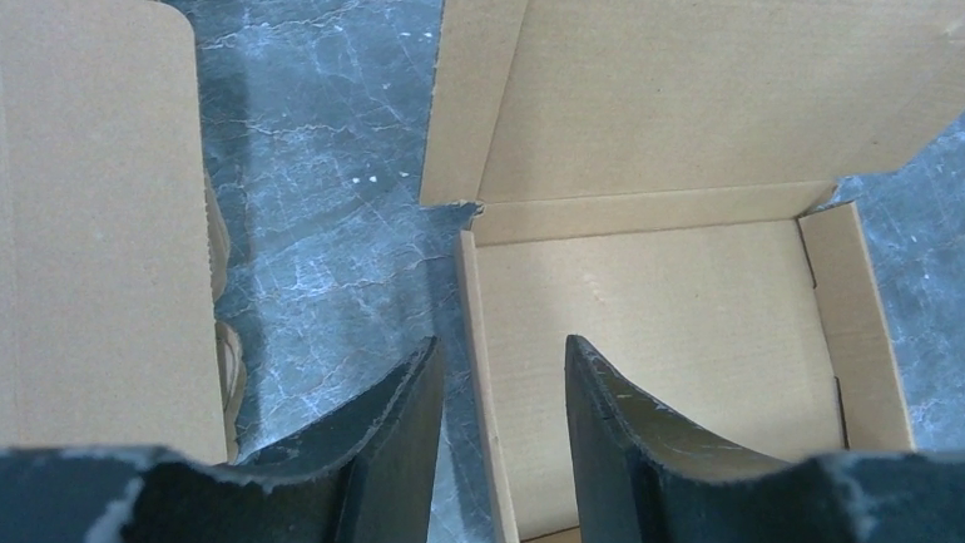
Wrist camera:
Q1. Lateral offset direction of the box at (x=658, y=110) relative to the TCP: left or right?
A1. Right.

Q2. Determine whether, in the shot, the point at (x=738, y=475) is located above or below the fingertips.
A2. Below.

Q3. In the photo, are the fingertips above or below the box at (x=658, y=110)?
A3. Below.

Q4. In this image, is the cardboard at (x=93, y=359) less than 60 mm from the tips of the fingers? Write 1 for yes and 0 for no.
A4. 0

